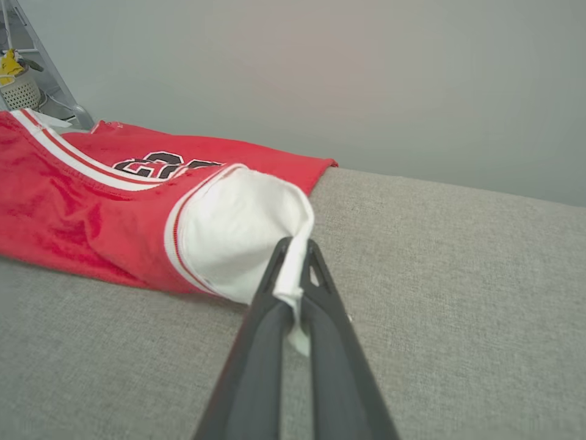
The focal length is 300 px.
Prompt: how far away is the point at <137, 48> from the camera in this shot
Use centimeters.
Response: 51.9 cm.

Prompt: I'm trying to figure out if the point at <243, 95> or the point at <408, 96> is closer to the camera. Which?
Response: The point at <408, 96>.

Prompt: The point at <513, 328> and the point at <564, 18>: which one is nearer to the camera?
Response: The point at <513, 328>.

Prompt: depth of the point at <575, 274>
Use centimeters.
Response: 22.3 cm.

Prompt: How far does the point at <513, 328> sit from the point at <243, 95>? Use centimeters.
Response: 48.8 cm.

Prompt: what depth is the point at <116, 234> at
Use centimeters.
Response: 21.8 cm.

